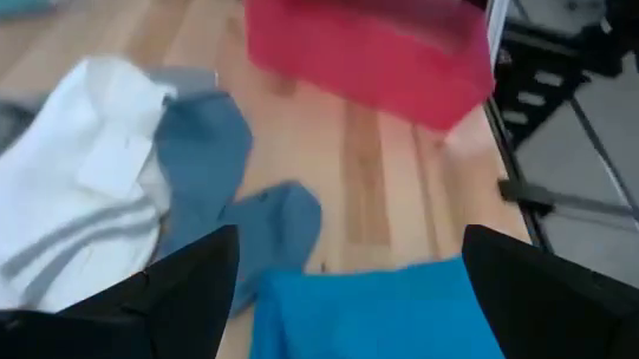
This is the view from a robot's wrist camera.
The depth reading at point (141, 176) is 27.8 cm.
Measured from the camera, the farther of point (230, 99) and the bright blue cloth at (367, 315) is point (230, 99).
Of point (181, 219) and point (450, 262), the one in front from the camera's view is point (181, 219).
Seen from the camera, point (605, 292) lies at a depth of 6.6 cm.
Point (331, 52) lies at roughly 37.6 cm from the camera.
